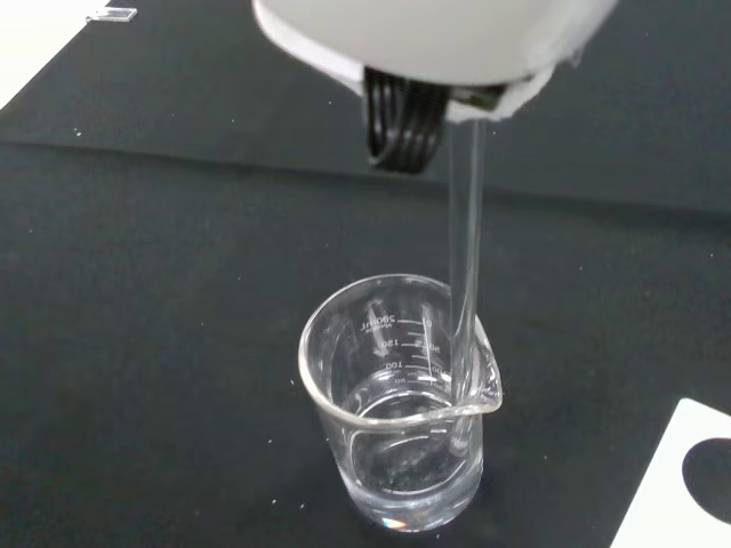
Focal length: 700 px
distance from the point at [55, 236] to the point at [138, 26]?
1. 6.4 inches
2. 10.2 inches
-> 2.
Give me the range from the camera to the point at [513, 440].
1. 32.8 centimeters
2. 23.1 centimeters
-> 1.
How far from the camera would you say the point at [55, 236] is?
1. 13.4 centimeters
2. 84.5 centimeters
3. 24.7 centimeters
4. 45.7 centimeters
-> 4.
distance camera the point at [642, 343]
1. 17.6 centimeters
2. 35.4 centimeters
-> 2.
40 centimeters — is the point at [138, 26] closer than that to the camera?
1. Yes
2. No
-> 2.
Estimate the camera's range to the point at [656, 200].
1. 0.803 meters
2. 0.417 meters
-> 2.
